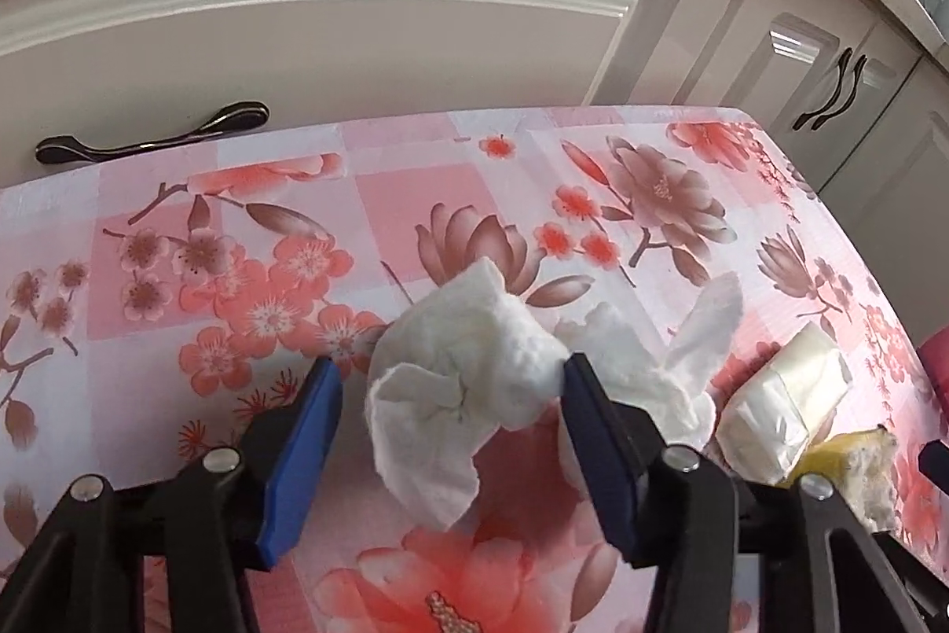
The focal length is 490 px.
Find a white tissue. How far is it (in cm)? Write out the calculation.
Position in the image: (464, 366)
Edges: (390, 326), (495, 431)
Apparent size = sqrt((495 - 390)**2 + (431 - 326)**2) = 148 px
Actual size ~ 3.8 cm
Distance from the camera = focal length * actual size / apparent size = 490 * 3.8 / 148 = 12.6 cm
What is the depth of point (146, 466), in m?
0.116
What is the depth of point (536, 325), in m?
0.120
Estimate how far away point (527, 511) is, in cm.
13.6
